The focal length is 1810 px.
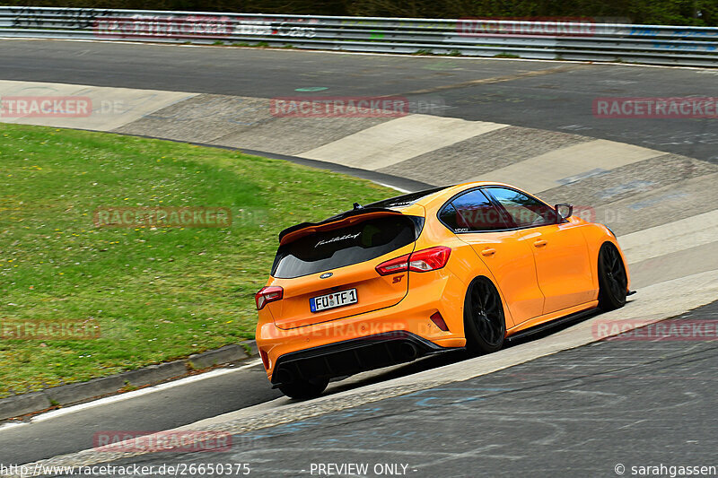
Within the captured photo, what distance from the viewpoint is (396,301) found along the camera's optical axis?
13.9 metres

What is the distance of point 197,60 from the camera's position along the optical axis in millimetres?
57406

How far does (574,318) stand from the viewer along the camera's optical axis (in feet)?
55.5

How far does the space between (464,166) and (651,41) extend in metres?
16.8

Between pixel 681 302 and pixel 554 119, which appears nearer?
pixel 681 302

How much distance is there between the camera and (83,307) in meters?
20.6

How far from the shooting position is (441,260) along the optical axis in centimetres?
1402

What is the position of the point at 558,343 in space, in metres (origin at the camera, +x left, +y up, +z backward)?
(-1.60, -0.84, -14.55)

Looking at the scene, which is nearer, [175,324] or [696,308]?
[696,308]

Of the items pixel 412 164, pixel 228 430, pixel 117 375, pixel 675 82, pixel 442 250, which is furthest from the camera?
pixel 675 82

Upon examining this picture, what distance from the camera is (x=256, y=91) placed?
154ft

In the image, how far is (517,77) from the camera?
156 feet

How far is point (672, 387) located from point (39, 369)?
7673 millimetres

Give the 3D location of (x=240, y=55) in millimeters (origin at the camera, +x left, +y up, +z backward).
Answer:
(3889, 6016, -59219)

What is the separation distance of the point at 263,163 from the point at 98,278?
11846 mm

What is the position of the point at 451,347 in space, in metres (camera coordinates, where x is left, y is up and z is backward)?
(-0.71, -0.83, -13.89)

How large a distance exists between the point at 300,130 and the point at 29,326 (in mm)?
22011

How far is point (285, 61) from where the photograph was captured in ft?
184

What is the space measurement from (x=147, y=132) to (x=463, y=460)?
1301 inches

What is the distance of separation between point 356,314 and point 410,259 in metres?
0.60

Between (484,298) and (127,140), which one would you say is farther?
(127,140)

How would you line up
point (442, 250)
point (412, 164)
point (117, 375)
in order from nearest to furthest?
point (442, 250) < point (117, 375) < point (412, 164)

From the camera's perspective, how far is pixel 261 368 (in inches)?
700
